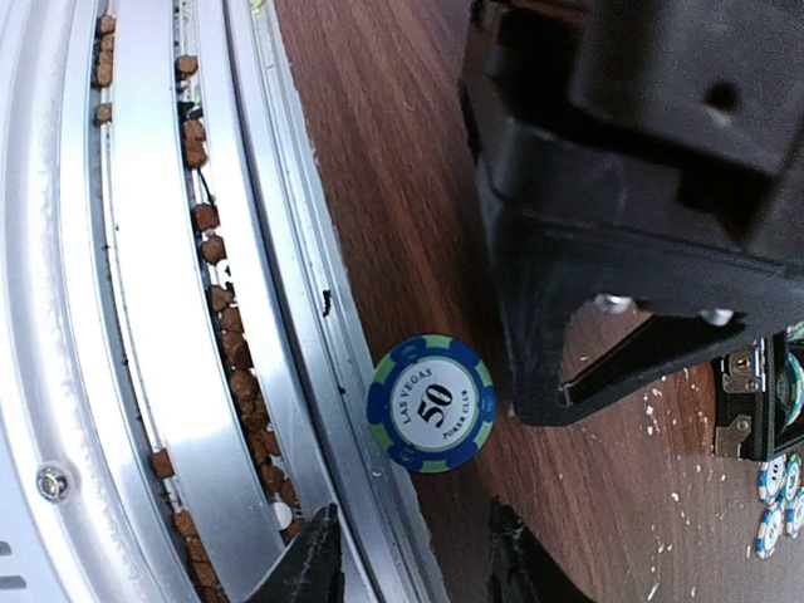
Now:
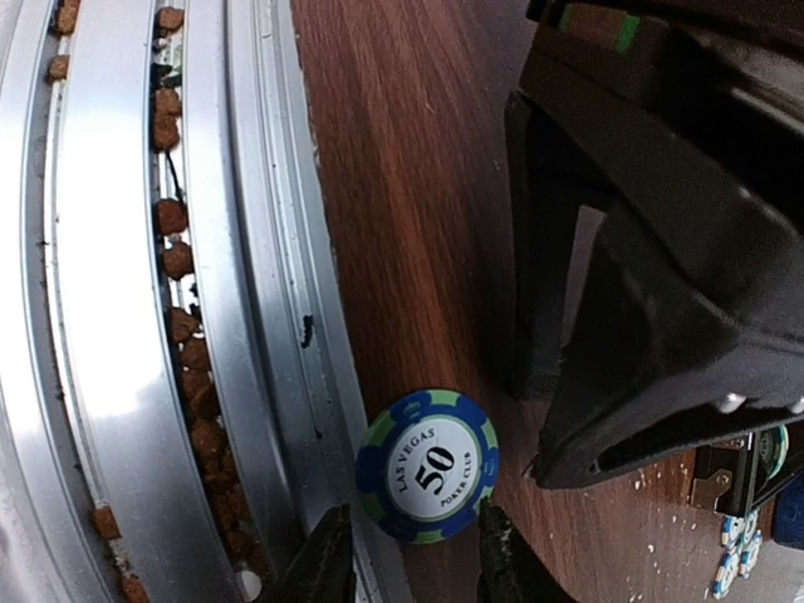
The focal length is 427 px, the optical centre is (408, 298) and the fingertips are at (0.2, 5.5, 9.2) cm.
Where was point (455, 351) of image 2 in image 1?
[446, 303]
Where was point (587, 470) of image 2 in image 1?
[557, 402]
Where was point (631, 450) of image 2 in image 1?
[596, 382]
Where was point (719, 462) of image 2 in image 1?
[737, 408]
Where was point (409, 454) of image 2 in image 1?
[410, 390]
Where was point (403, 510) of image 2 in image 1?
[409, 440]
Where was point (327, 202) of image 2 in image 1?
[327, 192]
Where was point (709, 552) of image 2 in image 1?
[745, 506]
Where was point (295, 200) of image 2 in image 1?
[307, 197]
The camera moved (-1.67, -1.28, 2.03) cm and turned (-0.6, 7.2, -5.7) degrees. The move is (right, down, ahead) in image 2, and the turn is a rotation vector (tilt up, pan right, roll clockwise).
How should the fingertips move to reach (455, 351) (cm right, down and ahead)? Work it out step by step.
Match in image 1: (446, 303)
Lens distortion: small
With the camera's turn undone = (446, 303) rotated by (0.6, -7.2, 5.7) degrees = (392, 300)
Shift in x = 392 - 455 = -63 px
Pixels from centre = 392 - 408 = -16 px
Depth = (focal length × move right - pixels from centre × move ahead) / shift = (427 × (-1.67) - (-16) × 2.03) / (-63) = (-713.09 - (-32.48)) / (-63) = -680.61 / (-63) = 10.8 cm
Right of the camera = (x - centre x) × depth / focal length = (455 - 408) × 10.8 / 427 = 1.2 cm
Down from the camera = (y - centre y) × depth / focal length = (351 - 298) × 10.8 / 427 = 1.3 cm
From the fingertips = (right, down, depth) - fingertips = (1.2, 1.3, 10.8) - (0.2, 5.5, 9.2) = (1.0, -4.2, 1.6) cm
Is that point where the fingertips would close? no
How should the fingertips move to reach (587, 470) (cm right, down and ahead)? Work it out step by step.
Match in image 1: (557, 402)
Lens distortion: too large to triangulate
Depth by eye ≈ 8.0 cm
Right of the camera ≈ 3.8 cm
Down from the camera ≈ 3.6 cm
From the fingertips = (right, down, depth) - fingertips = (3.8, 3.6, 8.0) - (0.2, 5.5, 9.2) = (3.6, -1.9, -1.2) cm
Is that point where the fingertips would close? no
